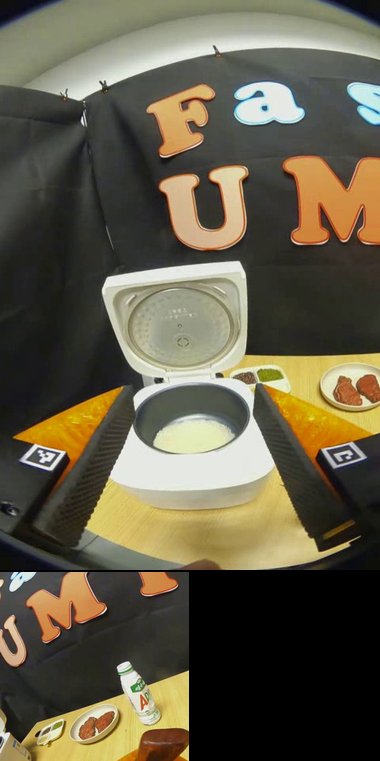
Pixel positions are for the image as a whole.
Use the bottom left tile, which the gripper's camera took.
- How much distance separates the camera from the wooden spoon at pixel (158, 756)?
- Maybe 7.1 centimeters.
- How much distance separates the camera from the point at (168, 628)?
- Maybe 56.7 centimeters.
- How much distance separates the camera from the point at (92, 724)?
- Maybe 52.1 centimeters.
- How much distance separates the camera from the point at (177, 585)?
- Maybe 49.4 centimeters.
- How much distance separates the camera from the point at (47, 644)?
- Maybe 78.0 centimeters.
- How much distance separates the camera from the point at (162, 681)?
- Maybe 56.8 centimeters.
